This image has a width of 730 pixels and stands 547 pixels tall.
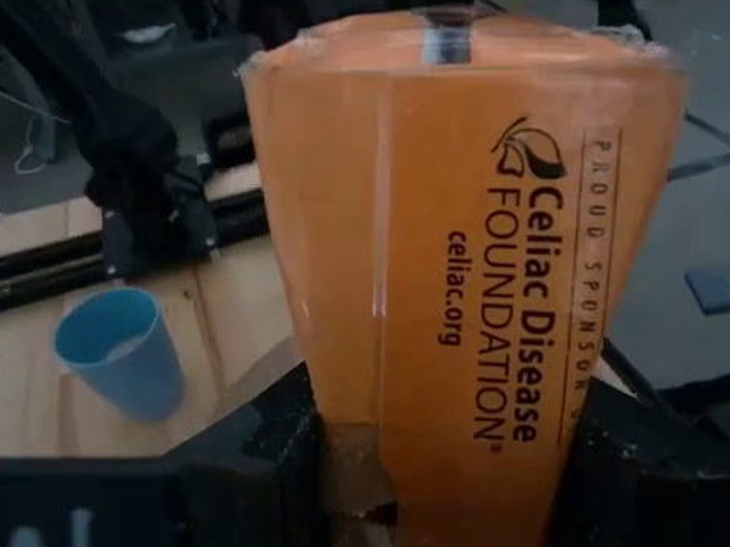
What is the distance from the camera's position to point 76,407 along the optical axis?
0.463 m

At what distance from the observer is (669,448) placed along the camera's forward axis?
0.197 ft

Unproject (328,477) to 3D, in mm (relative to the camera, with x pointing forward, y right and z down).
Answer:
(80, -6, 32)

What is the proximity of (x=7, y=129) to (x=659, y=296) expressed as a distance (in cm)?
303.9

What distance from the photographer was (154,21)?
2.494 meters

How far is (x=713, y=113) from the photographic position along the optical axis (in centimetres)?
243.1

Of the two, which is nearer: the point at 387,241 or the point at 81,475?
the point at 81,475

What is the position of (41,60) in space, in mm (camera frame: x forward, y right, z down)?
(451, -279, -184)

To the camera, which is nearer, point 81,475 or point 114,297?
point 81,475

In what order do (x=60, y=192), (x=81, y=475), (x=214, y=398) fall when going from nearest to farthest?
(x=81, y=475), (x=214, y=398), (x=60, y=192)

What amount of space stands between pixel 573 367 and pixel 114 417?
0.472m

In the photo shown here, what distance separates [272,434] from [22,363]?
21.53 inches

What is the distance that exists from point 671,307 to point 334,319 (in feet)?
5.960

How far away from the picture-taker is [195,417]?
0.447 meters

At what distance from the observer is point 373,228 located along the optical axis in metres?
0.063

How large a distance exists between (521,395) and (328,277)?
0.032 metres

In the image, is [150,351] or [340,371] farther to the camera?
[150,351]

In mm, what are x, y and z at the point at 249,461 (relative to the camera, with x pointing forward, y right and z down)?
(59, -13, 22)

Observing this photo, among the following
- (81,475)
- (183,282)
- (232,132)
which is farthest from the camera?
(183,282)

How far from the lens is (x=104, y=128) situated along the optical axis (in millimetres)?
476

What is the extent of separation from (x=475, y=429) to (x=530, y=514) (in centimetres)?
1.8

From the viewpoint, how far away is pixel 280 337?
1.657 feet

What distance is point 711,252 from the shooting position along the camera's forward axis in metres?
1.753
